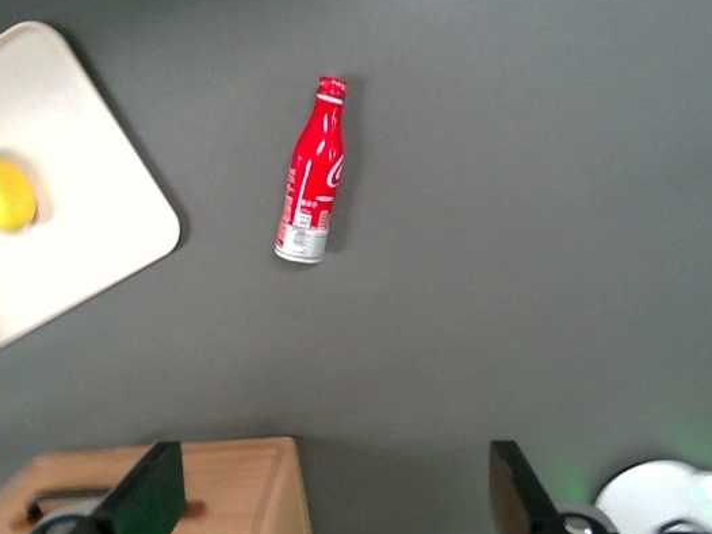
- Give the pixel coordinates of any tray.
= (73,245)
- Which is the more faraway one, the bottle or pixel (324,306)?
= pixel (324,306)
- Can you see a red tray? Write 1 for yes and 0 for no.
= 0
